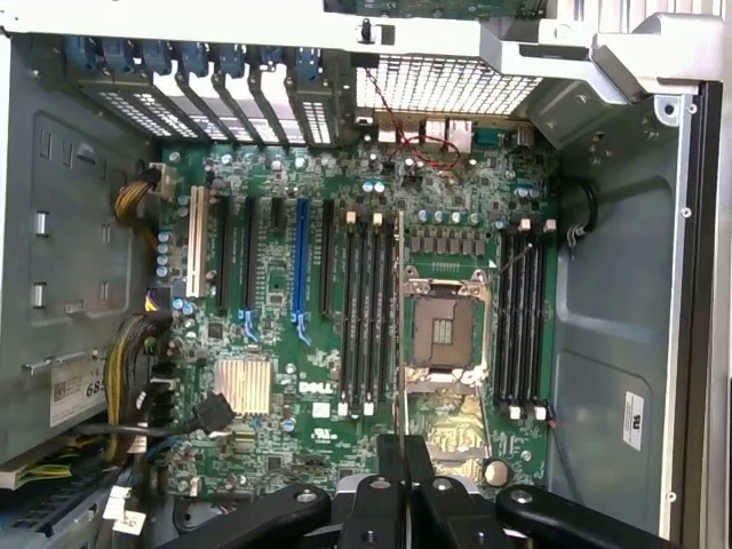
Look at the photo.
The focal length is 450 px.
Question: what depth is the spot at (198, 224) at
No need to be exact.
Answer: 35 cm.

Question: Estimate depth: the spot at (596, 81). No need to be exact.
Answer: 23 cm.

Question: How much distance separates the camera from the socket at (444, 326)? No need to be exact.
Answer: 36 cm.

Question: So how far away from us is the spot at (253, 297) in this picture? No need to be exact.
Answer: 36 cm.

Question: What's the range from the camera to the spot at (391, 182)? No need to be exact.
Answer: 36 cm.

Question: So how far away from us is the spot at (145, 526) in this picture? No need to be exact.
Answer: 35 cm.

